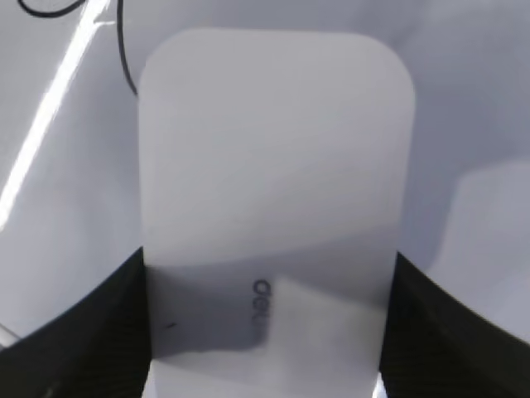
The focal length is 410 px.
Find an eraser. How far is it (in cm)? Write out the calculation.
Position in the image: (273, 166)
Edge pixels: (142, 213), (400, 213)
Apparent span = 400 − 142 = 258 px
Physical span ≈ 6.2 cm
Depth = focal length × physical span / apparent span = 410 × 6.2 / 258 = 9.9 cm
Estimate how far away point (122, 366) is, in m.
0.09
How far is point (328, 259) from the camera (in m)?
0.10
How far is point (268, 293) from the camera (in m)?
0.10
